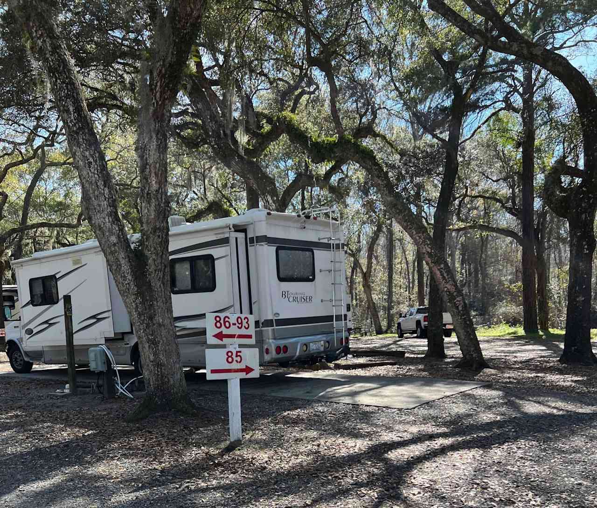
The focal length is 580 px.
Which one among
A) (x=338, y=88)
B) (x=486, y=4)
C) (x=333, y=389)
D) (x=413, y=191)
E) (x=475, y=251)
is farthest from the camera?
(x=475, y=251)

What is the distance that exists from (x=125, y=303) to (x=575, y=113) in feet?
36.6

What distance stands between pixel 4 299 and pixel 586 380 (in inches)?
829

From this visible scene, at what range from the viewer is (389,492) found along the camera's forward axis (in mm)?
4270

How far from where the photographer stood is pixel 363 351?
14617mm

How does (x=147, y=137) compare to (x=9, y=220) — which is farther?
(x=9, y=220)

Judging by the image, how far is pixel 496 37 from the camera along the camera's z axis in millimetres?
11016

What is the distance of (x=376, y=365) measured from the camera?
12.1 m

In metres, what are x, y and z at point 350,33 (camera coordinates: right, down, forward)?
(1.23, -5.15, 13.48)

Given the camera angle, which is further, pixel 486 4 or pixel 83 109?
pixel 486 4

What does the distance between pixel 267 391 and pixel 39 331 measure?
6343 millimetres

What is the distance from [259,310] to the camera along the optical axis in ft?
30.8

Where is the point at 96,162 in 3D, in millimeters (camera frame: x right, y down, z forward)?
(-2426, -1097, 6938)

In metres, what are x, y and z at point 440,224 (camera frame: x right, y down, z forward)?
(3.27, -0.67, 13.34)

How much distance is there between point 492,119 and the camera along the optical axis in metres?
19.4

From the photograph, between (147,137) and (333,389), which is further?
(333,389)

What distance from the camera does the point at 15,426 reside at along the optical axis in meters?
7.23

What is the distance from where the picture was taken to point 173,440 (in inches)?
235

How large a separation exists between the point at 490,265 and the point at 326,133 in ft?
151

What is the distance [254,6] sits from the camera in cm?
1336

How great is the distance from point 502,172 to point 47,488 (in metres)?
23.1

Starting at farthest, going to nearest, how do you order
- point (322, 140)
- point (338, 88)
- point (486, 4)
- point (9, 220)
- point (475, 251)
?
point (475, 251) → point (9, 220) → point (338, 88) → point (322, 140) → point (486, 4)

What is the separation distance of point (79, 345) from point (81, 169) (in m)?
5.91
